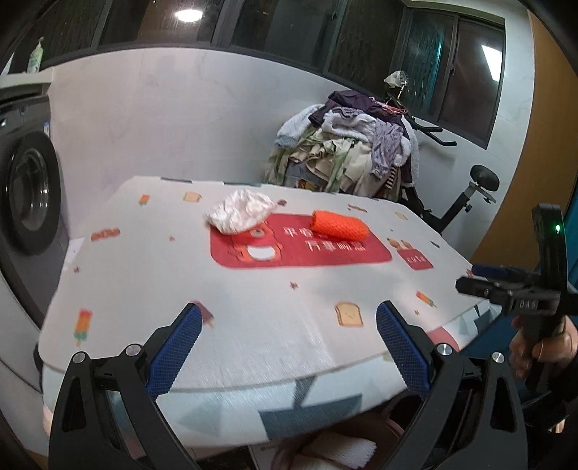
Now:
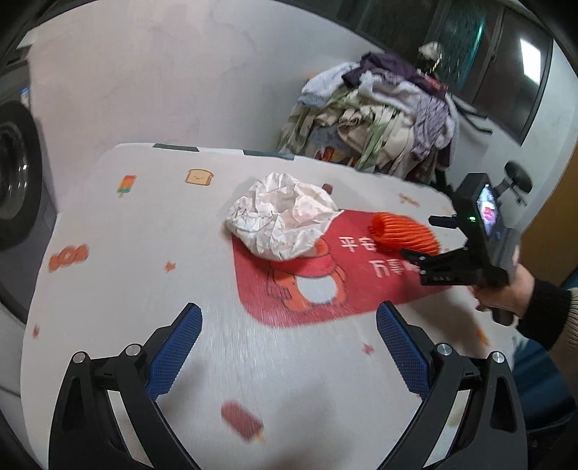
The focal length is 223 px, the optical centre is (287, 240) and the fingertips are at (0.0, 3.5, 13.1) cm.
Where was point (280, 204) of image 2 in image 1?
[240, 207]
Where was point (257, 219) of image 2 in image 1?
[225, 214]
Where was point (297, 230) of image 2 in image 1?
[248, 218]
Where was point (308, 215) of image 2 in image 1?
[255, 210]
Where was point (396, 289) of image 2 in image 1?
[325, 258]
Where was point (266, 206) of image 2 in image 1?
[230, 207]
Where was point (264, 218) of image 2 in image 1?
[228, 213]
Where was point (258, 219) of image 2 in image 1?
[225, 214]
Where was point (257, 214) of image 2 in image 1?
[225, 212]
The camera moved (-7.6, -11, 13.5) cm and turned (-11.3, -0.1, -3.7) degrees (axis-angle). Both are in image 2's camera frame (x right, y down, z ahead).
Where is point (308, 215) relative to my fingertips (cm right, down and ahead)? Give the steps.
Match in image 1: (255, 210)
Lens distortion: small
With the camera's turn undone = (255, 210) rotated by (11.3, 0.1, 3.7) degrees = (257, 161)
Parallax in y = 161 - 215 = -54 px
Pixels from centre = 161 - 240 = -79 px
Depth = (focal length × move down - pixels from centre × move ahead) / parallax = (223 × (-11) - (-79) × 13.5) / (-54) = (-2453 - (-1066.5)) / (-54) = -1386.5 / (-54) = 25.7 cm
Right of the camera = (x - centre x) × depth / focal length = (308 - 287) × 25.7 / 223 = 2.4 cm
Down from the camera = (y - centre y) × depth / focal length = (215 - 240) × 25.7 / 223 = -2.9 cm
From the fingertips = (right, down, depth) - fingertips = (2.4, -2.9, 25.7) - (0.0, 3.5, 13.1) = (2.4, -6.4, 12.6) cm
Between the fingers? no
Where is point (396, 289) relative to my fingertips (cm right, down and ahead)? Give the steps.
Match in image 1: (325, 258)
Lens distortion: too large to triangulate
Estimated depth ≈ 27.0 cm
Right of the camera ≈ 14.8 cm
Down from the camera ≈ 6.7 cm
From the fingertips = (right, down, depth) - fingertips = (14.8, 6.7, 27.0) - (0.0, 3.5, 13.1) = (14.8, 3.2, 13.9) cm
Between the fingers? no
